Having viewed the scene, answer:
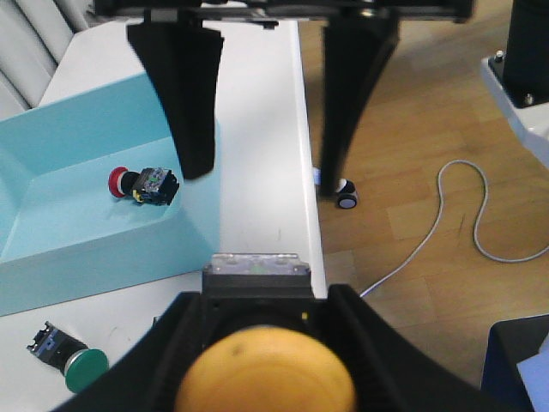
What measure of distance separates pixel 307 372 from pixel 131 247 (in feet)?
1.019

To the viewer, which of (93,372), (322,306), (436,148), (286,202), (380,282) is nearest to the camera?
(322,306)

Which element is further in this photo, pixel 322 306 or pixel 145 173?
pixel 145 173

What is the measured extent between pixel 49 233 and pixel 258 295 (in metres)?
0.483

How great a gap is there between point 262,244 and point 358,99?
0.871 ft

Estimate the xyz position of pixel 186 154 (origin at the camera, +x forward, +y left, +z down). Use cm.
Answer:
(19.9, 4.2, -1.6)

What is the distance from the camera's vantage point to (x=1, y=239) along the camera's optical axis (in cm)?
50.4

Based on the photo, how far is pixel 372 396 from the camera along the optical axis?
0.074m

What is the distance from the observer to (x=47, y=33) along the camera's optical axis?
0.742 m

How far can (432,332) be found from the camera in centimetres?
101.6

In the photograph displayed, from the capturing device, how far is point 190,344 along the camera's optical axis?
0.089 meters

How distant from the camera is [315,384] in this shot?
7.6 cm

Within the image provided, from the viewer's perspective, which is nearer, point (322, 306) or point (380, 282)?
point (322, 306)

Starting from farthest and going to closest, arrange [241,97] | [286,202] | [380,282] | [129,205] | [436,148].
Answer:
[436,148] → [380,282] → [241,97] → [129,205] → [286,202]

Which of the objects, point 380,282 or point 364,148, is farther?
point 364,148

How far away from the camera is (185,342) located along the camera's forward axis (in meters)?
0.086

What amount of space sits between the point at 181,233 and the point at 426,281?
0.897 metres

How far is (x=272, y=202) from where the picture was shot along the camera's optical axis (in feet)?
1.436

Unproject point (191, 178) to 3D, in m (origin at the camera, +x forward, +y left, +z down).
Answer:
(0.207, 0.041, -0.004)

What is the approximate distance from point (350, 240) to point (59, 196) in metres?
0.854

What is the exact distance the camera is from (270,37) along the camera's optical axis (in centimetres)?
61.2

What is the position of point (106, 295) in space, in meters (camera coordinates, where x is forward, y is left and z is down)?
(0.431, 0.171, 0.110)

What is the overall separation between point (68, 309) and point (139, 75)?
27.2 cm
